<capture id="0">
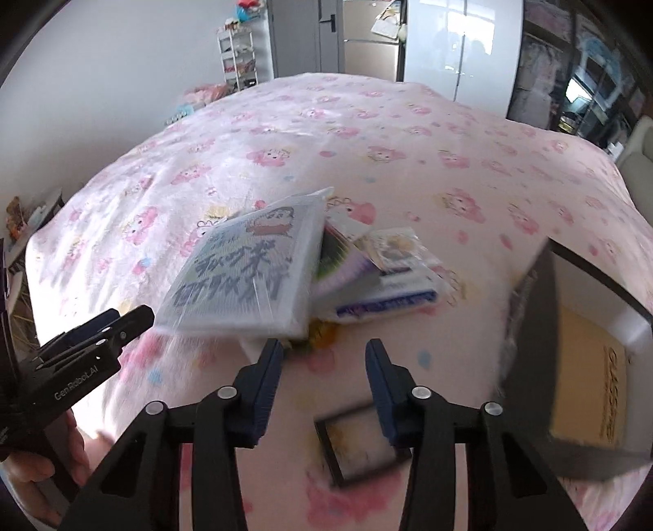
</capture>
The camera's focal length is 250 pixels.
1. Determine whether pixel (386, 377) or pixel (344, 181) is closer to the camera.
pixel (386, 377)
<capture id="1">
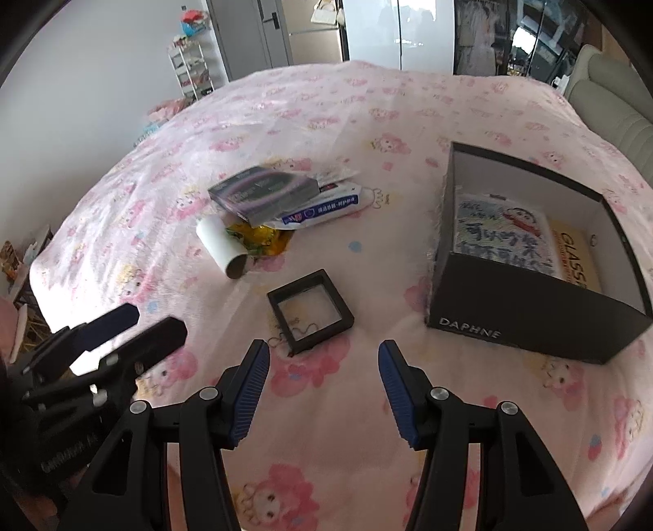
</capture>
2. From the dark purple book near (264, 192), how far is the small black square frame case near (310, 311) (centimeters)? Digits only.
16.6
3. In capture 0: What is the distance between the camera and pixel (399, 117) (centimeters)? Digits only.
60.2
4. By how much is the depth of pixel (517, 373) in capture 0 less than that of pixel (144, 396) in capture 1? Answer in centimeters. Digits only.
3.0
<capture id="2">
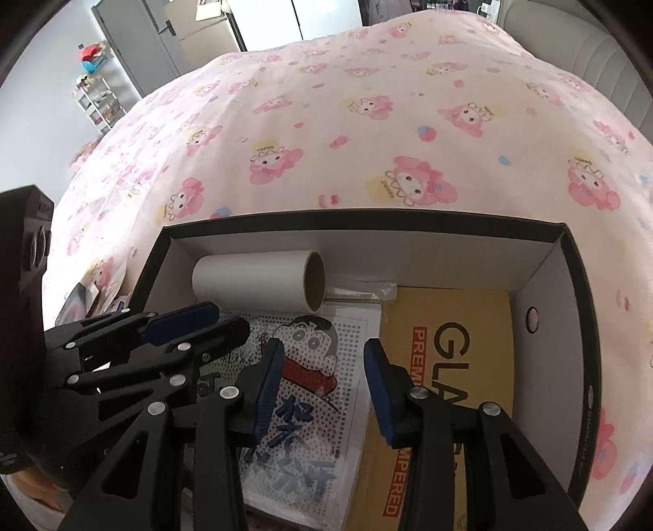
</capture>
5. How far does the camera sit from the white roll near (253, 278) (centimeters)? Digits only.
16.6
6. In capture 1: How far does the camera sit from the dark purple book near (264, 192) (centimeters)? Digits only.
30.9
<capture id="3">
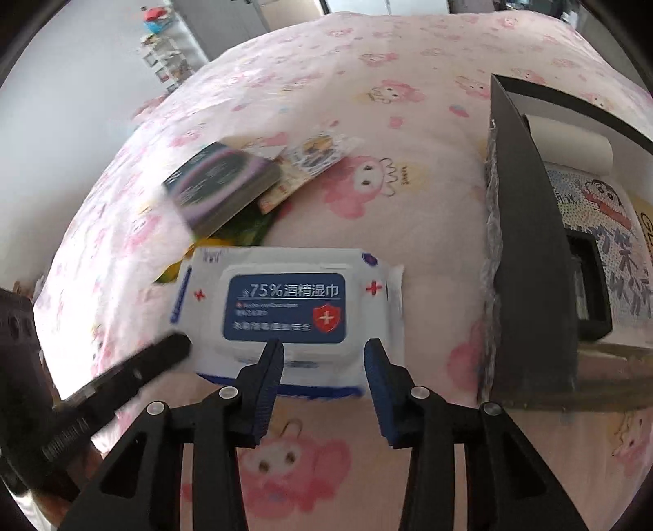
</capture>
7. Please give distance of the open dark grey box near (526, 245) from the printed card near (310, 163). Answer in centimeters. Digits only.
21.0
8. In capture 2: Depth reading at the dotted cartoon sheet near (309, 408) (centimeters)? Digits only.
15.0
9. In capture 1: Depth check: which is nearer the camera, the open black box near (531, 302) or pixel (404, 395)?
pixel (404, 395)
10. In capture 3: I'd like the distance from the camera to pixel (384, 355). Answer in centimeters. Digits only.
10.3
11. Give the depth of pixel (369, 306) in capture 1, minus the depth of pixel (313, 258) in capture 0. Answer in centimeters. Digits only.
4.2
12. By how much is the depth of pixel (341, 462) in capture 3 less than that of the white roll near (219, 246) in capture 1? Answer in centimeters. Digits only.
17.2
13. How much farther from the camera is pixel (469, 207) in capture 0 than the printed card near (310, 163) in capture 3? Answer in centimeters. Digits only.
13.6
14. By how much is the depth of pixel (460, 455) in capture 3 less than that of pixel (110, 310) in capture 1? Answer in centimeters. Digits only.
2.3
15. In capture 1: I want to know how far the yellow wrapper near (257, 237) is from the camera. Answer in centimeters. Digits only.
31.2
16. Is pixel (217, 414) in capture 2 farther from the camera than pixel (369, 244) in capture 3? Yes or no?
no
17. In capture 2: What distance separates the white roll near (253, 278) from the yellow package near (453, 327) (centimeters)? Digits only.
15.0
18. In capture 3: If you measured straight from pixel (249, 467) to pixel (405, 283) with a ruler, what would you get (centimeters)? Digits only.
17.0
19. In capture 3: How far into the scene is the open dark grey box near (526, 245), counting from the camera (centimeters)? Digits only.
9.4
